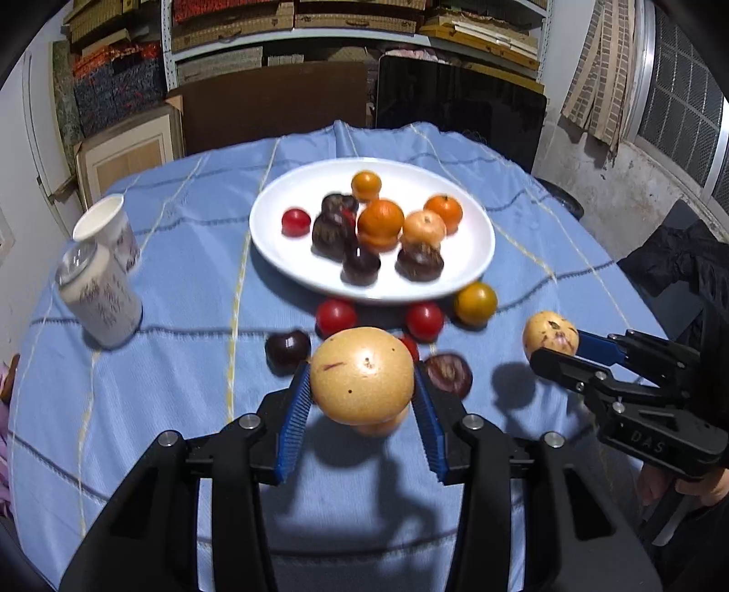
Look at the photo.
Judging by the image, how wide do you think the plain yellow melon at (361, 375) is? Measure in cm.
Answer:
4 cm
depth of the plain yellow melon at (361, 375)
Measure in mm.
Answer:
96 mm
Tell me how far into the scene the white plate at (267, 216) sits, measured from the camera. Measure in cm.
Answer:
28 cm
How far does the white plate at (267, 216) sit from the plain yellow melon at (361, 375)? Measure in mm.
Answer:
236 mm
